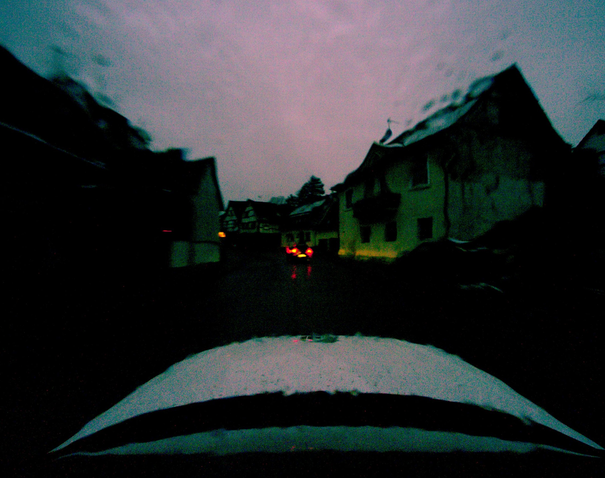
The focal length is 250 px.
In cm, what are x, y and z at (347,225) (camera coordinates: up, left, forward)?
(121, -396, 2162)

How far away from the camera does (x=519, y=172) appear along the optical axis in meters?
13.1

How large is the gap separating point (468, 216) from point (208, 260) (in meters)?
13.4

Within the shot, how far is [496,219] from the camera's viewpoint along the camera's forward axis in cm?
1246

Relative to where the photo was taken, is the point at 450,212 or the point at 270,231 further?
the point at 270,231

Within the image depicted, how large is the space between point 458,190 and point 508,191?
358 centimetres

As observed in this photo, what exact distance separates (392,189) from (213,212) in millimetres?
11136

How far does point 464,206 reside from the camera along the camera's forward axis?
39.3 feet

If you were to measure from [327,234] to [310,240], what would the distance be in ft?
12.8

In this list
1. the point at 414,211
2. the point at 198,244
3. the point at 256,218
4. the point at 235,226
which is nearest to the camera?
the point at 198,244

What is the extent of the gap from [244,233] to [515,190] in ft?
133

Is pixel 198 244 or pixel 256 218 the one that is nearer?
pixel 198 244

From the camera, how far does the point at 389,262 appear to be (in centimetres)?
1600

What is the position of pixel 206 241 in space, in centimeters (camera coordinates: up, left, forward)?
(-11, 480, 1254)

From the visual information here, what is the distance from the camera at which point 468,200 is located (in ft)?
39.5

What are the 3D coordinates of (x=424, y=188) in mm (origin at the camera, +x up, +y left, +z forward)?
(2761, -6792, 13411)

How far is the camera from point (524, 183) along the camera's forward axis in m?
13.0

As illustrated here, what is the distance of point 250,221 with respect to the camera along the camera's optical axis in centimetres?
4539

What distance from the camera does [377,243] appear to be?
17.3 m

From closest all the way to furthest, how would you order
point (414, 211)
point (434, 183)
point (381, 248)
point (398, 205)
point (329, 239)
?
point (434, 183) < point (414, 211) < point (398, 205) < point (381, 248) < point (329, 239)

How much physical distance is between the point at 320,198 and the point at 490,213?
29.8m

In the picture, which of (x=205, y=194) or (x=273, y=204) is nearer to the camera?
(x=205, y=194)

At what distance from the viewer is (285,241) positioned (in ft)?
141
